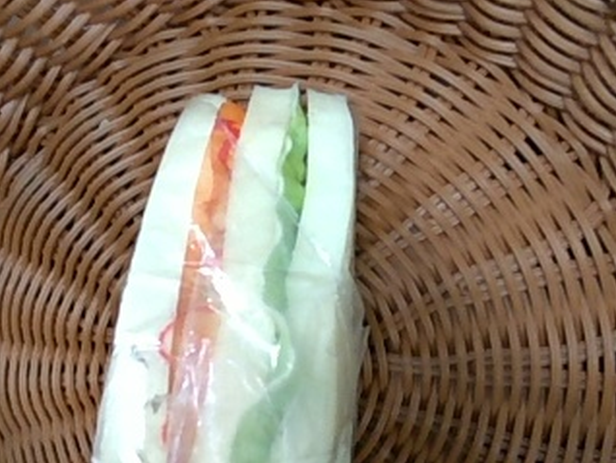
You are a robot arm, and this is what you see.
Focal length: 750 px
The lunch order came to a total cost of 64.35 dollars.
What is the distance between the camera and the point at [320, 132]? A rough figure will do. Answer in a sentence.

I'd say 19 centimeters.

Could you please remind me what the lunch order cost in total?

64.35 dollars

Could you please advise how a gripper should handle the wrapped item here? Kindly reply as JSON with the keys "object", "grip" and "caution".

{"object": "wrapped sandwich", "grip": "hold it gently by its two outer bread sides", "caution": "avoid squeezing hard, as the soft bread could be crushed and the thin plastic could tear"}

Is the reddish-brown wicker basket at [551, 210] less than 50 centimeters from the camera?

Yep.

the point at [398, 212] vs the point at [202, 308], which is further away
Tell me briefly.

Looks like the point at [398, 212].

Tell me the distance from the camera to the point at [458, 219]. A rough figure will do. Tell me briefly.

Close to 22 centimeters.

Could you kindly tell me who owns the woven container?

Sorry, the photo can't tell me that.

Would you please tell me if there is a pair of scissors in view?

No, there isn't.

